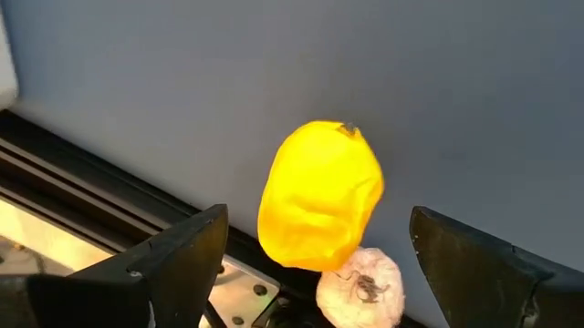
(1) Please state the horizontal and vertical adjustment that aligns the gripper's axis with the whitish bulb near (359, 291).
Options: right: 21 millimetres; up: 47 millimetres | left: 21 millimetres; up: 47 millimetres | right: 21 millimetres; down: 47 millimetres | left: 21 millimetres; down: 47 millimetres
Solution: right: 21 millimetres; down: 47 millimetres
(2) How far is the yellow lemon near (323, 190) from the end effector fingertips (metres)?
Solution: 0.010 metres
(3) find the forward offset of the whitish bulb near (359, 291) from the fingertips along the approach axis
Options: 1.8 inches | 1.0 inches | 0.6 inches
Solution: 0.6 inches
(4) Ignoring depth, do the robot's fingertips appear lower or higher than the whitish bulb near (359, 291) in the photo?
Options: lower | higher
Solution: higher
